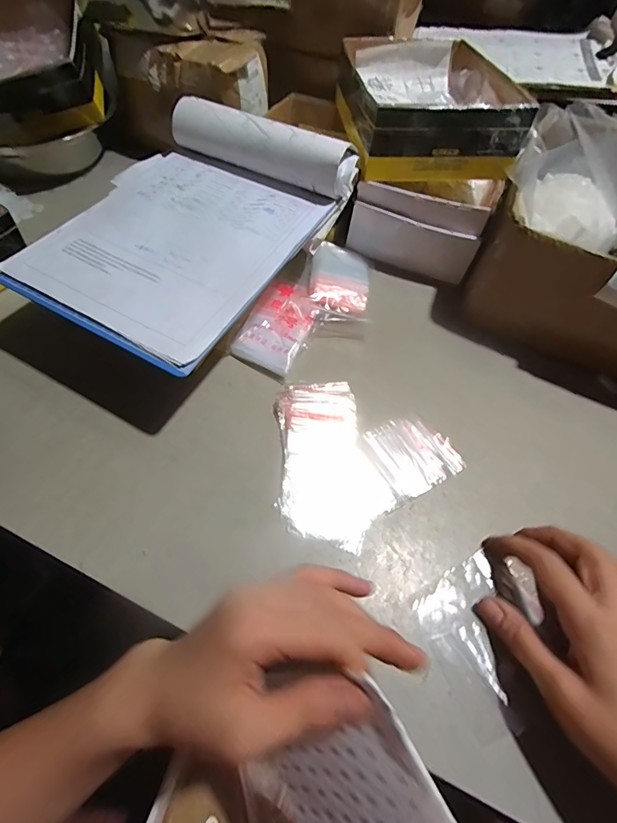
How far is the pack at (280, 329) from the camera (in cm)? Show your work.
Edges: (299, 284), (250, 365)
Physical span ≈ 10.3 cm
Apparent span = √((299 - 250)² + (365 - 284)²) = 95 px
Focal length ≈ 410 px
Depth = focal length × physical span / apparent span = 410 × 10.3 / 95 = 44.5 cm
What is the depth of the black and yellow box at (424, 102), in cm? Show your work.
Edges: (337, 107), (539, 107)
Physical span ≈ 25.3 cm
Apparent span = 539 - 337 = 202 px
Depth = focal length × physical span / apparent span = 410 × 25.3 / 202 = 51.4 cm
